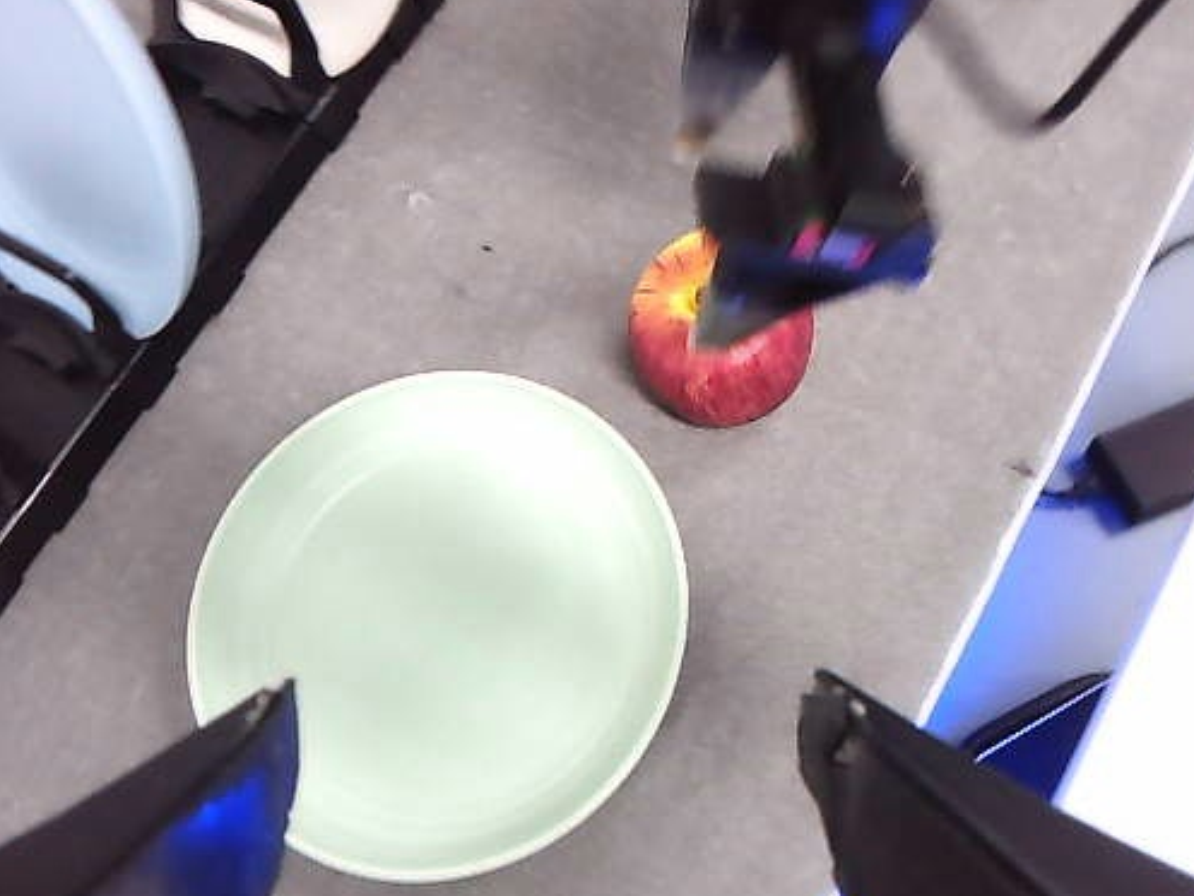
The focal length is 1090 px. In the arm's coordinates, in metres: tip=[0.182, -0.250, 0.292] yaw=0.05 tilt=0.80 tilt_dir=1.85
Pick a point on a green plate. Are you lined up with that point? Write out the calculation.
Green plate: at (451, 555)
Where the gripper would land if lowered vertically: (740, 882)
Gap right in the image ≈ -0.106 m
Gap up in the image ≈ 0.127 m
Image right, in the arm's axes = (cos(yaw), sin(yaw)) = (cos(0.05), sin(0.05)) = (0.999, 0.050)
Image up, in the arm's axes = (-sin(yaw), cos(yaw)) = (-0.050, 0.999)
Move = gap right × image right + gap up × image up = -0.106 × (0.999, 0.050) + 0.127 × (-0.050, 0.999) = (-0.112, 0.122) m
New position = tip + move = (0.182, -0.250) + (-0.112, 0.122) = (0.070, -0.128) m
Distance to move = √((-0.112)² + 0.122²) = 0.166 m
Lined up (within 0.02 m)? 0.166 ≥ 0.02, so no
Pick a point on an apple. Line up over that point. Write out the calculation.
Apple: at (713, 386)
Where the gripper would land if lowered vertically: (740, 882)
Gap right in the image ≈ 0.008 m (as if seen from straight overhead; perspective puts the point's pixel left of the landing spot)
Gap up in the image ≈ 0.166 m
Image right, in the arm's axes = (cos(yaw), sin(yaw)) = (cos(0.05), sin(0.05)) = (0.999, 0.050)
Image up, in the arm's axes = (-sin(yaw), cos(yaw)) = (-0.050, 0.999)
Move = gap right × image right + gap up × image up = 0.008 × (0.999, 0.050) + 0.166 × (-0.050, 0.999) = (0.000, 0.166) m
New position = tip + move = (0.182, -0.250) + (0.000, 0.166) = (0.182, -0.084) m
Distance to move = √(0.000² + 0.166²) = 0.166 m
Lined up before the move (within 0.02 m)? 0.166 ≥ 0.02, so no
